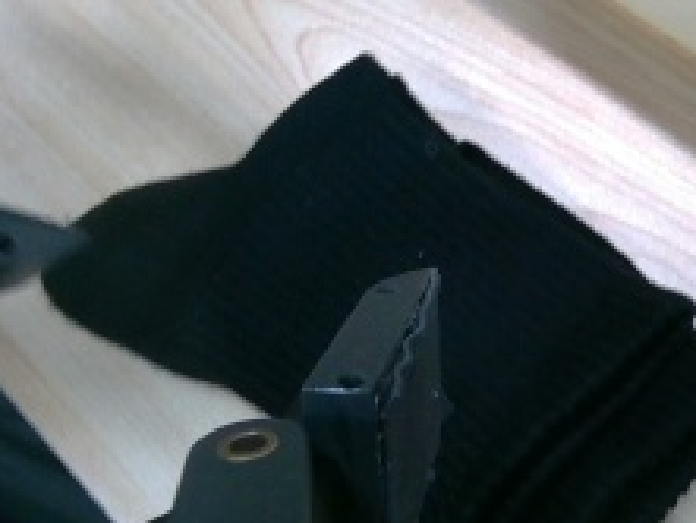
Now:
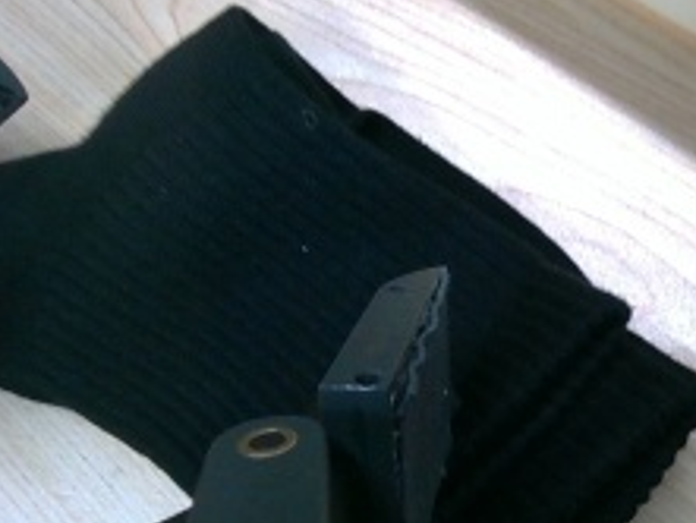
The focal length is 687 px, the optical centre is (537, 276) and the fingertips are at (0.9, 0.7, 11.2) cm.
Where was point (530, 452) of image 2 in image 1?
[603, 429]
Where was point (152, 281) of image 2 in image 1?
[295, 277]
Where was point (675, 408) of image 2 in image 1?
out of view
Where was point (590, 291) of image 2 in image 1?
[658, 298]
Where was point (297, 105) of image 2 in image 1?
[421, 136]
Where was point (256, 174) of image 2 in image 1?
[385, 192]
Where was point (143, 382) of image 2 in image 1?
[288, 360]
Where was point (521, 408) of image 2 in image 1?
[597, 392]
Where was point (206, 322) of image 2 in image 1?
[337, 312]
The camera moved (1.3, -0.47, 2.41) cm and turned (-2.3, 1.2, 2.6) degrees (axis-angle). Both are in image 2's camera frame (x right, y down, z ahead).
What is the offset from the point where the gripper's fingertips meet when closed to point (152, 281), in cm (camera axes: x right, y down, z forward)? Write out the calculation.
Same point in image 1: (295, 277)
Lens distortion: small
Corrected for the turn = (295, 277) rotated by (2.3, -1.2, -2.6) degrees = (278, 261)
Disparity in x = 278 - 152 = 126 px
Pixels from centre = 278 - 537 = -259 px
Depth = (focal length * move right - pixels from centre * move ahead) / disparity = (687 * 1.3 - (-259) * 2.41) / 126 = (893.1 - (-624.19)) / 126 = 1517.29 / 126 = 12.0 cm
Right of the camera = (x - centre x) * depth / focal length = (152 - 537) * 12.0 / 687 = -6.7 cm
Down from the camera = (y - centre y) * depth / focal length = (281 - 276) * 12.0 / 687 = 0.1 cm
From the fingertips = (right, down, depth) - fingertips = (-6.7, 0.1, 12.0) - (0.9, 0.7, 11.2) = (-7.6, -0.6, 0.8) cm
Would closing now pinch that exact spot? no
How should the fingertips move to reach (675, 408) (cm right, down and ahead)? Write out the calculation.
Same point in image 1: out of view, so can't triangulate
Estimated depth ≈ 10.6 cm
Right of the camera = (x - centre x) * depth / focal length = (675 - 537) * 10.6 / 687 = 2.1 cm
Down from the camera = (y - centre y) * depth / focal length = (408 - 276) * 10.6 / 687 = 2.0 cm
From the fingertips = (right, down, depth) - fingertips = (2.1, 2.0, 10.6) - (0.9, 0.7, 11.2) = (1.2, 1.3, -0.6) cm
Would closing now pinch that exact spot? maybe
